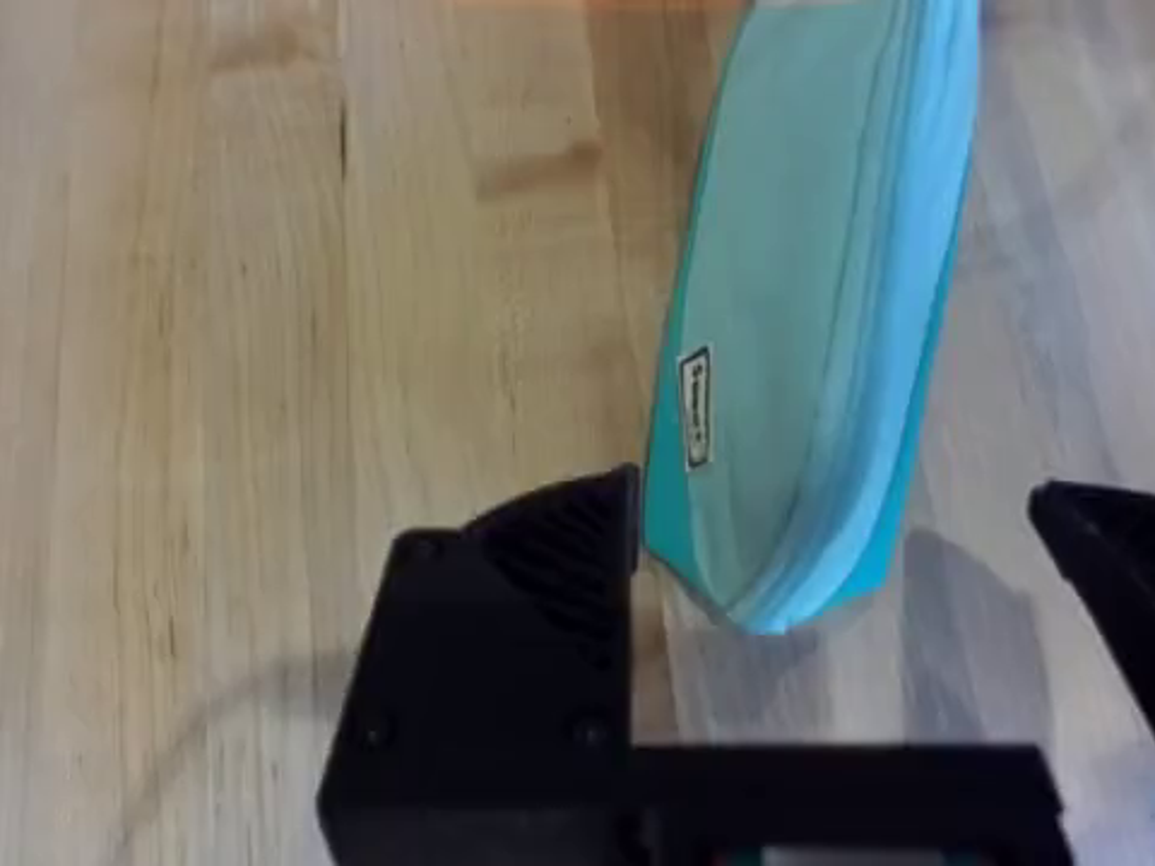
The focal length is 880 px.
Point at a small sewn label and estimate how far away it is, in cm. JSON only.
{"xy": [694, 369], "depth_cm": 24.9}
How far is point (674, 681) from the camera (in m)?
0.264
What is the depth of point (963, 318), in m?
0.305
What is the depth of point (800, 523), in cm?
21.0
